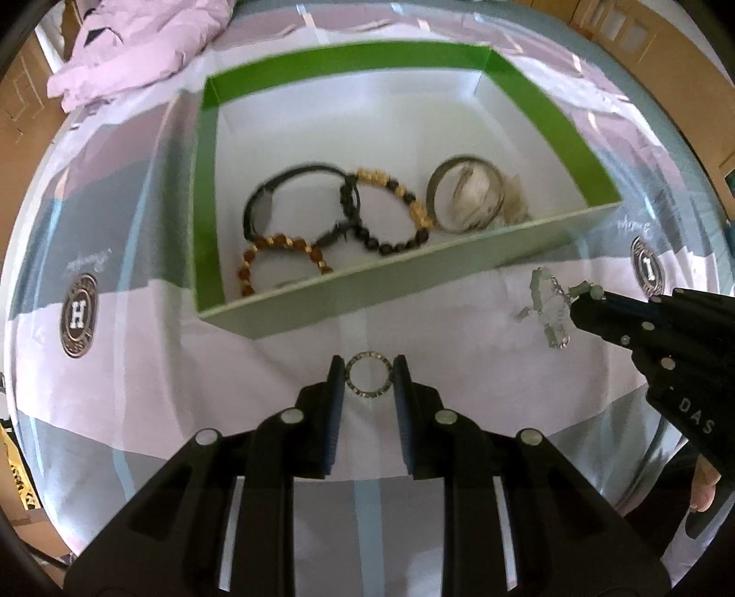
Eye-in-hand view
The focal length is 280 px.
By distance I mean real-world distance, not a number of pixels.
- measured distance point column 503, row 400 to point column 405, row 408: 11.5 centimetres
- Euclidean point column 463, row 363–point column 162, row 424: 21.3 centimetres
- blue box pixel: Not visible
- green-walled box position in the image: column 542, row 115
